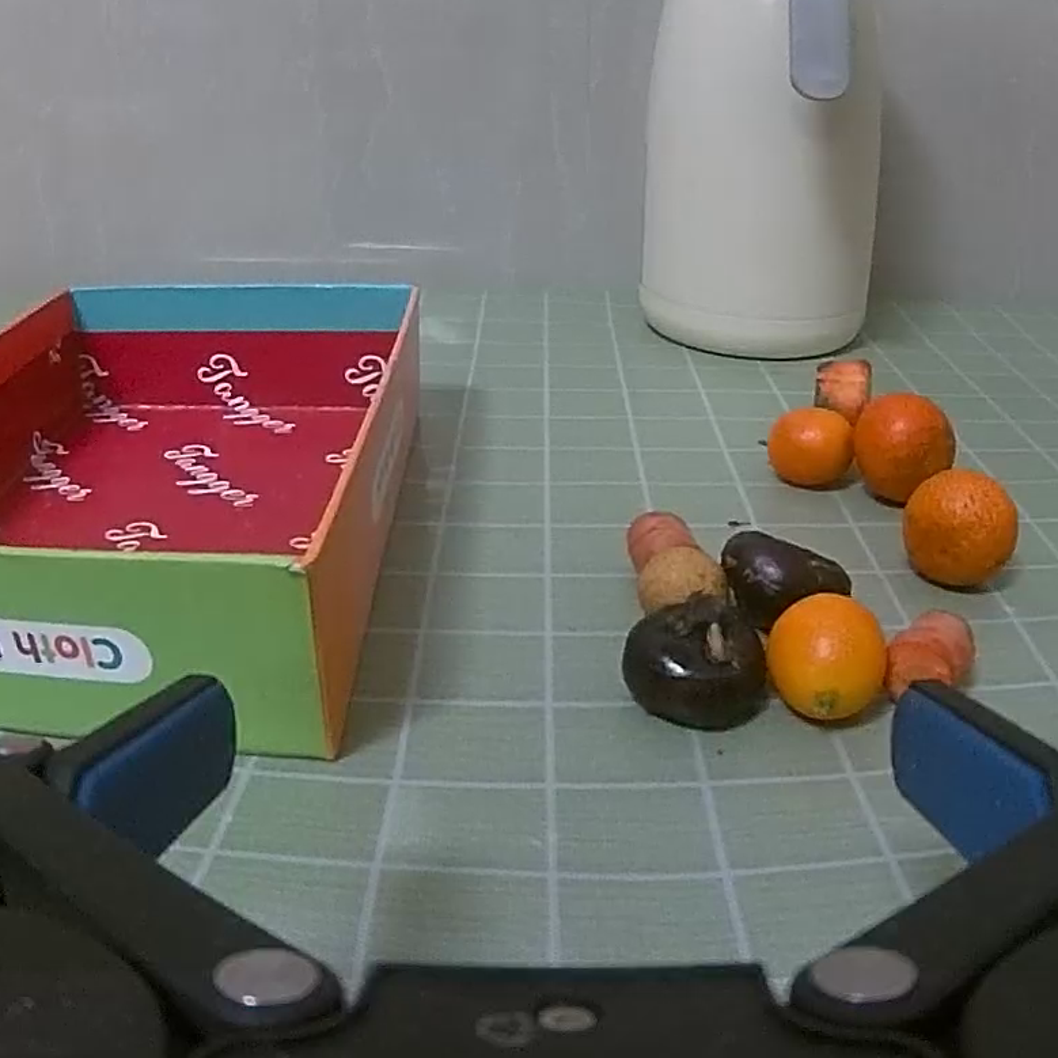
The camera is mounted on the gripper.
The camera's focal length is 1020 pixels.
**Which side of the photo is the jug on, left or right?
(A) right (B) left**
(A)

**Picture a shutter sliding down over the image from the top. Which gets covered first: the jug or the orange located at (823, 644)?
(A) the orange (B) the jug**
(B)

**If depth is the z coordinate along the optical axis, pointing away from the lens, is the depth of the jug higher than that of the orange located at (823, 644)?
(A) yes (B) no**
(A)

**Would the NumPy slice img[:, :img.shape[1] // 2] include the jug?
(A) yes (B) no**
(B)

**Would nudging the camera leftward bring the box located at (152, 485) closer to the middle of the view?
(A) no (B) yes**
(B)

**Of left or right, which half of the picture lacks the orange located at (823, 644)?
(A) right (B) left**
(B)

